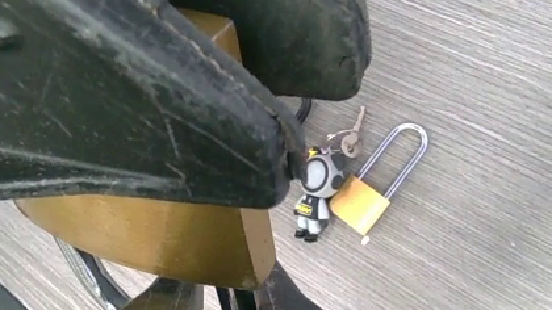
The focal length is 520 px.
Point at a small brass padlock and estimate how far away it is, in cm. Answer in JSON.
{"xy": [356, 204], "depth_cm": 31.1}
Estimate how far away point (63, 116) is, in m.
0.06
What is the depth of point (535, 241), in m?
0.28
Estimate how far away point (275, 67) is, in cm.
8.0
